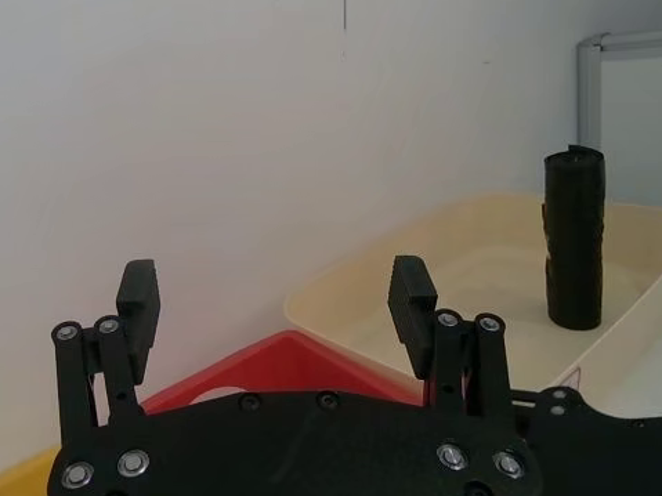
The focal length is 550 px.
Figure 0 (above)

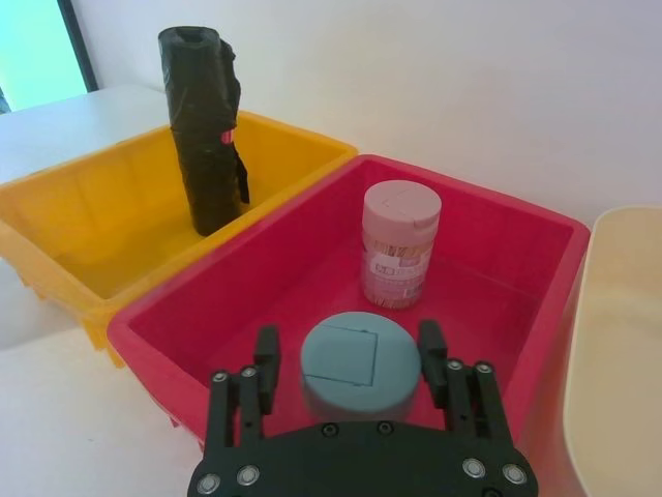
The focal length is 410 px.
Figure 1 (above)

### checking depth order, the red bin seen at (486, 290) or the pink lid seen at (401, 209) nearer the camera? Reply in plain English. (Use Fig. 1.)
Of the red bin seen at (486, 290) and the pink lid seen at (401, 209), the one in front from the camera's view is the pink lid.

